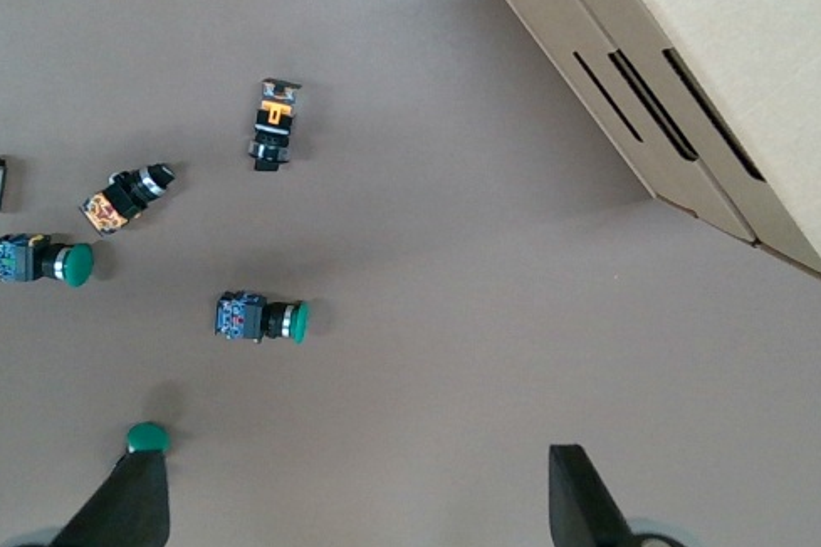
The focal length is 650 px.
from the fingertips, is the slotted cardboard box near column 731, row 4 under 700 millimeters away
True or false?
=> True.
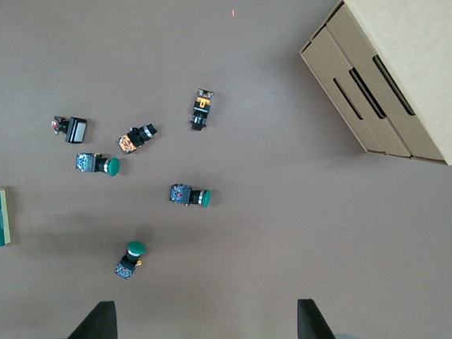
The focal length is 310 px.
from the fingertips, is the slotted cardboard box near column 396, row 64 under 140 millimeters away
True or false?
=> False.
